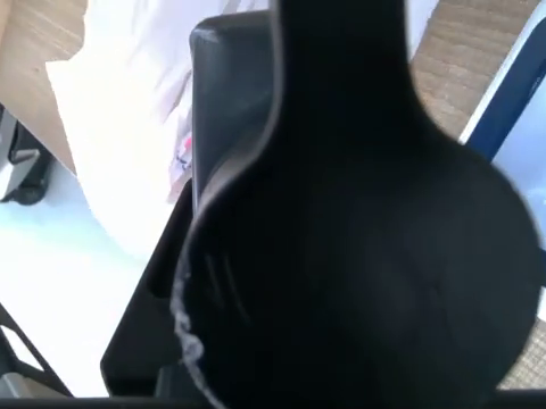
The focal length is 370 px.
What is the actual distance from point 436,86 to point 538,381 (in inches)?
6.20

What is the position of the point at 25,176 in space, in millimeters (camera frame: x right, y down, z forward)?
(-1037, -117, 1459)

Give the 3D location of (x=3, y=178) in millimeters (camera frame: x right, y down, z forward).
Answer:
(-1085, -104, 1394)

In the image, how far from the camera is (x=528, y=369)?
19.0 cm

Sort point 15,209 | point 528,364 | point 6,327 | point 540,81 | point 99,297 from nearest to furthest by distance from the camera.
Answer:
1. point 540,81
2. point 528,364
3. point 6,327
4. point 99,297
5. point 15,209

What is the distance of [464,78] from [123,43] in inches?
9.25

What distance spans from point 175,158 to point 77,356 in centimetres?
134.6

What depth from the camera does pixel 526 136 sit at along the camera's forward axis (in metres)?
0.147

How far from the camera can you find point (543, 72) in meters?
0.143

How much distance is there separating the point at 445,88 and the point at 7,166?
5.394 feet

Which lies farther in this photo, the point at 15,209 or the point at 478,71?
the point at 15,209

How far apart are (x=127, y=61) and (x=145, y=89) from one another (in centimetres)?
2.4

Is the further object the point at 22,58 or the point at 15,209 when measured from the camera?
the point at 15,209

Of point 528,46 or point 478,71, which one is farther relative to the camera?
point 478,71

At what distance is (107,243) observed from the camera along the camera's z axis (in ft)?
4.330

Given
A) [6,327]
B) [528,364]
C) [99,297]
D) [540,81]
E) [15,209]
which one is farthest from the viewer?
[15,209]

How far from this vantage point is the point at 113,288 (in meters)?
1.274

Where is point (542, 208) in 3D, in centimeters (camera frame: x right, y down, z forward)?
(9.8, 0.1, 14.6)

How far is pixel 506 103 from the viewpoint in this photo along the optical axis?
14.9 cm

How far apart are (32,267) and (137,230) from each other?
62.16 inches

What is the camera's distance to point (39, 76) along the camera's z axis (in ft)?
1.372

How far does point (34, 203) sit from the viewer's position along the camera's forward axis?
5.122 feet

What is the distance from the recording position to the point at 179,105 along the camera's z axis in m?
0.292
